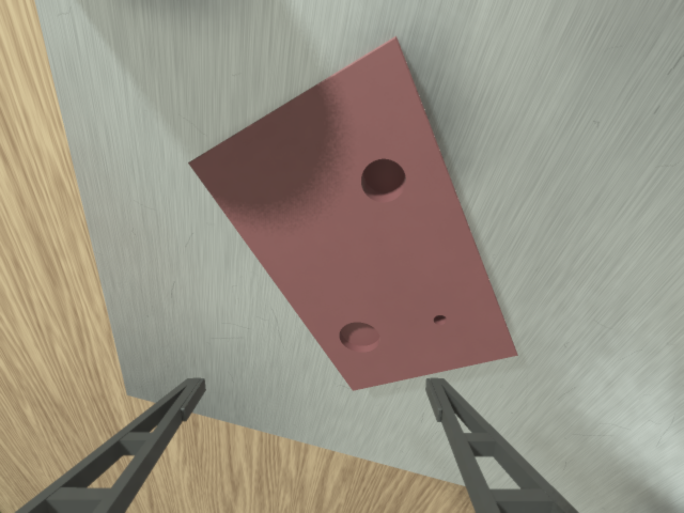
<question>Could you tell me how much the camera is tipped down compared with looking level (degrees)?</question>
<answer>57°</answer>
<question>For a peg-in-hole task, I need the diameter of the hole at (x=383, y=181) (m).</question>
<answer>0.02 meters</answer>
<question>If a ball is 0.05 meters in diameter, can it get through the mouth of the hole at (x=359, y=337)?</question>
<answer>no</answer>
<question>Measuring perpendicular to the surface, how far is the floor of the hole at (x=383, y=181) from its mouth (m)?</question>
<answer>0.01 meters</answer>
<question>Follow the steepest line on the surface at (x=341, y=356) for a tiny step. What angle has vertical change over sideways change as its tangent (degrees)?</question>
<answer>0°</answer>
